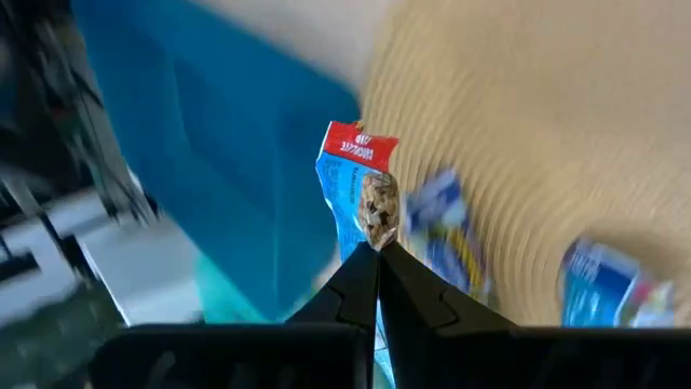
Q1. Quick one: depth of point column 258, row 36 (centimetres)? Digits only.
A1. 23.6

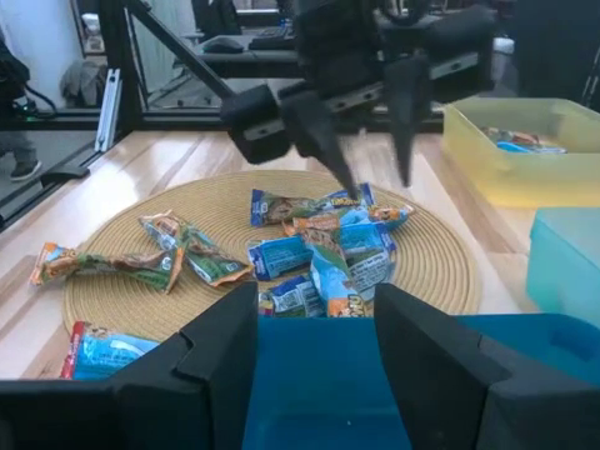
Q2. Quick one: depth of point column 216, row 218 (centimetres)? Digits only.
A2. 44.6

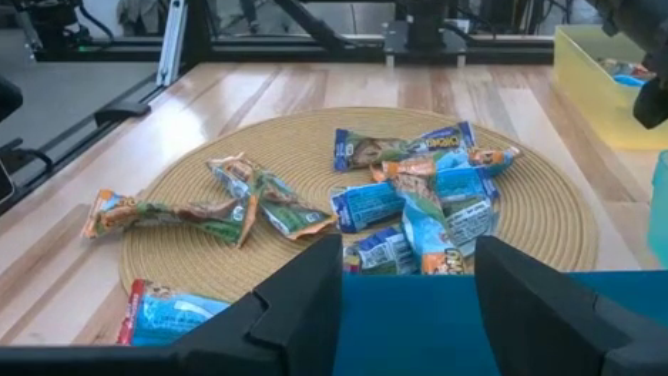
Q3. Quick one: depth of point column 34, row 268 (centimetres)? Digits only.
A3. 34.0

